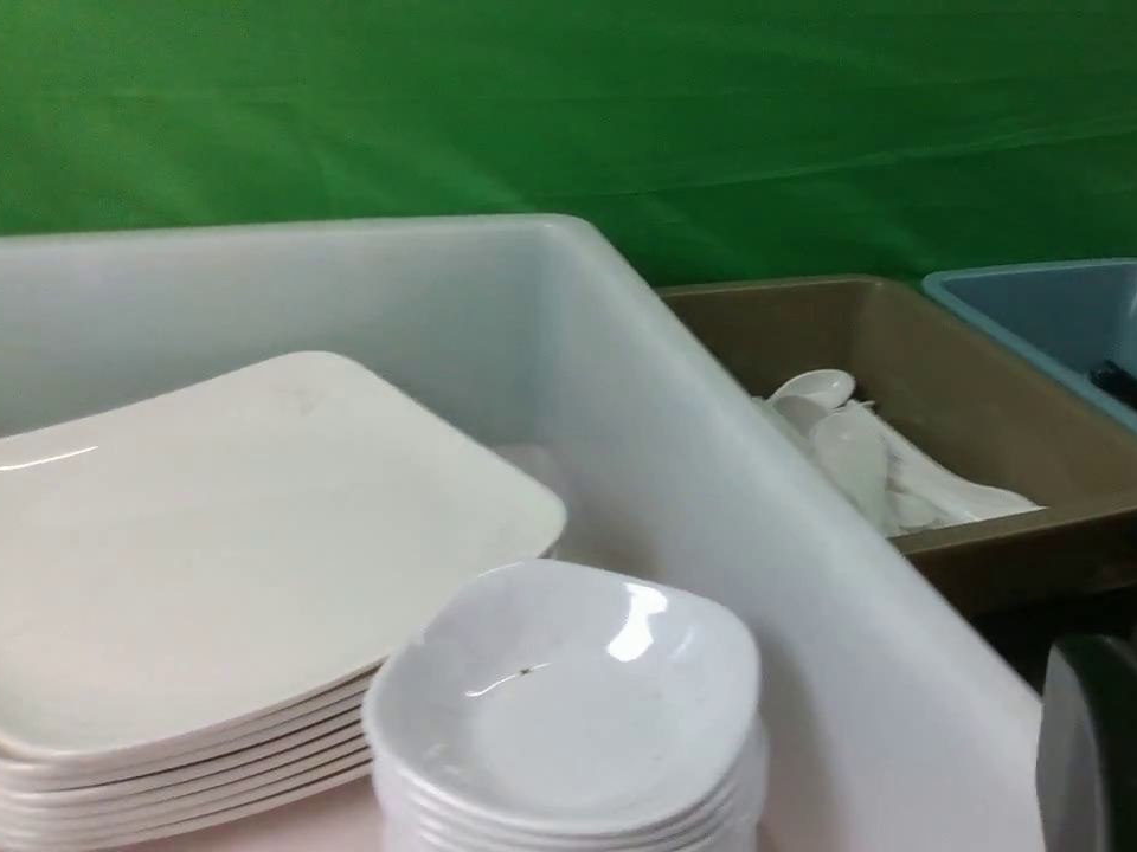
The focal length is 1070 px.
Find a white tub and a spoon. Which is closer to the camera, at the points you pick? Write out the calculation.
White tub: pixel (489, 309), depth ≈ 63.0 cm
Spoon: pixel (826, 386), depth ≈ 72.5 cm
Depths: 63.0 < 72.5
Closer: white tub
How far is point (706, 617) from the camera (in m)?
0.404
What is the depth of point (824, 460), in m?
0.646
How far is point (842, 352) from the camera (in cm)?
76.2
